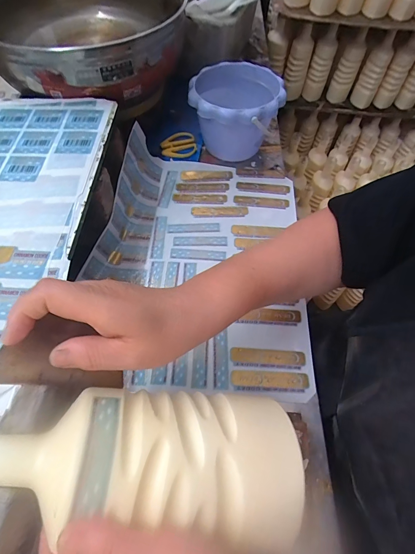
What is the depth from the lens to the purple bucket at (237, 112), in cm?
55.3
